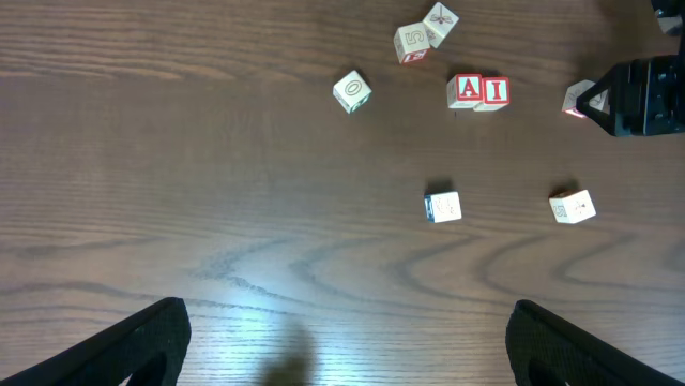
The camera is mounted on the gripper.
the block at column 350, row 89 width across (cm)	3.3
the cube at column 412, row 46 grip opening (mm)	36
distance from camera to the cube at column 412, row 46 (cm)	37.8
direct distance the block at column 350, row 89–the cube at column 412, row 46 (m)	0.083
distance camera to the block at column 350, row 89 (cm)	37.4
